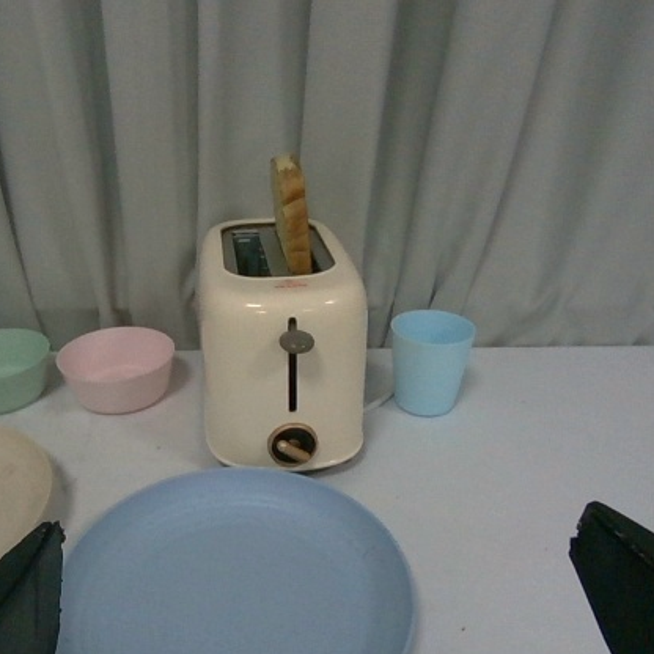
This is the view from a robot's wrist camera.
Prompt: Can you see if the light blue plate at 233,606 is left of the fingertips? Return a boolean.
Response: true

